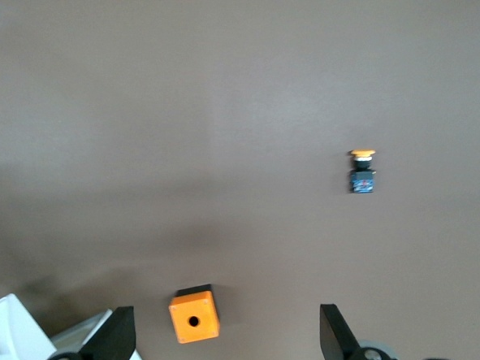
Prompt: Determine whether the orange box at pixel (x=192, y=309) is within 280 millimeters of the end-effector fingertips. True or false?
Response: false

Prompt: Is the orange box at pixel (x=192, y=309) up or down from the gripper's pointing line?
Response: down

